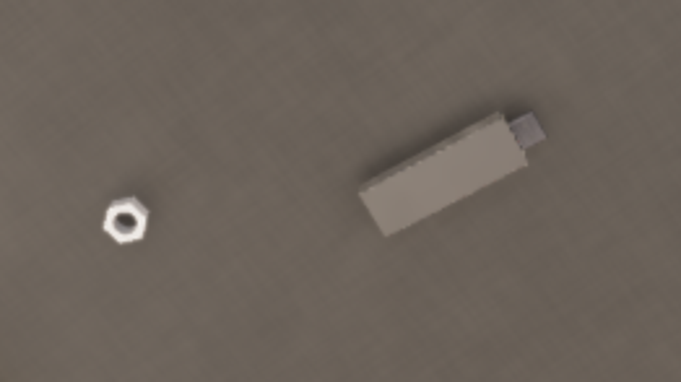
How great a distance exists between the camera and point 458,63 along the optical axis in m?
0.33

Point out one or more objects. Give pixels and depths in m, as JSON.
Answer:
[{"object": "nut", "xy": [118, 227], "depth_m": 0.341}, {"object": "plug", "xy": [450, 170], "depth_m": 0.329}]

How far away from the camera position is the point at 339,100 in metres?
0.33

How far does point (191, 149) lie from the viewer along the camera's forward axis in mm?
335

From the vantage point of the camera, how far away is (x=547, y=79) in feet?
1.07
